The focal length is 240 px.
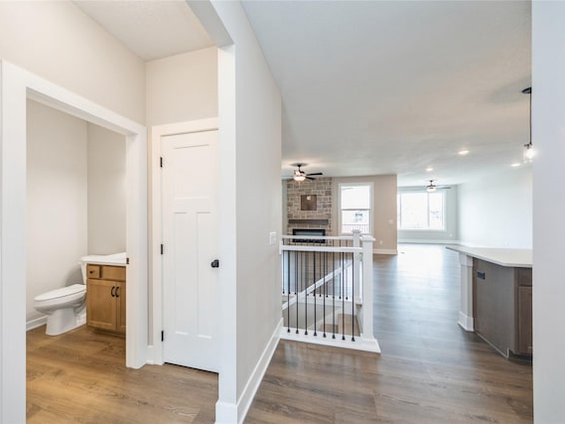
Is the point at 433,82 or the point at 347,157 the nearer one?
the point at 433,82

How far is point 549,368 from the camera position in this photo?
1.09 metres

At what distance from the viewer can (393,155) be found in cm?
535

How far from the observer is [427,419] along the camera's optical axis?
59.2 inches

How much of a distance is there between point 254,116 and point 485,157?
20.5 ft

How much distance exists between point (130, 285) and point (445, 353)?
2.87m

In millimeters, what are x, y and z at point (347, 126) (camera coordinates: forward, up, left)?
(3601, 1287, -957)

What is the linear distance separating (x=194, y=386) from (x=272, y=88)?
258 centimetres

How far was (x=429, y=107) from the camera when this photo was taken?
2.97 m

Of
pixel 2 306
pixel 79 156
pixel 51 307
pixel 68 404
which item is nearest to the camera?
pixel 2 306

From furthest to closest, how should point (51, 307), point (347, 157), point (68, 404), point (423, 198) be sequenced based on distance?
point (423, 198), point (347, 157), point (51, 307), point (68, 404)

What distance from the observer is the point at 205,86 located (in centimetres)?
188

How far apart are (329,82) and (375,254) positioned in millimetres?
6595

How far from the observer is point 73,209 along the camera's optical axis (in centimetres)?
297

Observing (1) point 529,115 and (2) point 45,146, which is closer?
(2) point 45,146

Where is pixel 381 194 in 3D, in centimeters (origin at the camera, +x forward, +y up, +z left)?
(809, 60, -330)

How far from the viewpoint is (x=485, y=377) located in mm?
1906

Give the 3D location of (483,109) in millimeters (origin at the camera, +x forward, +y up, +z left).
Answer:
(3049, 1270, -2476)

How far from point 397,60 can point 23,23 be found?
252 cm

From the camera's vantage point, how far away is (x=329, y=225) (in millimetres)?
8329

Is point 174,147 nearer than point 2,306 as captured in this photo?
No

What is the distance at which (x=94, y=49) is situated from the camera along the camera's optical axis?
1.62m

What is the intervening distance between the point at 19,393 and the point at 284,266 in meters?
5.27
